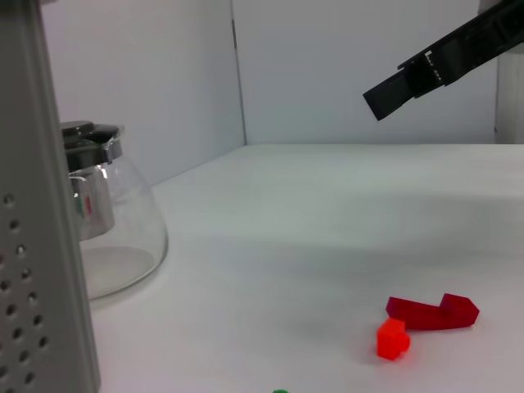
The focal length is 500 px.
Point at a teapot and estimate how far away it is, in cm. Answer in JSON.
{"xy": [110, 237], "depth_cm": 36.4}
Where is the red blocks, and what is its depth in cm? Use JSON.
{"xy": [393, 337], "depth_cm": 26.3}
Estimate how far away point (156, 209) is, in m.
0.40
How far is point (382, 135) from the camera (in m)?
0.78
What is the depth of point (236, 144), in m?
0.84
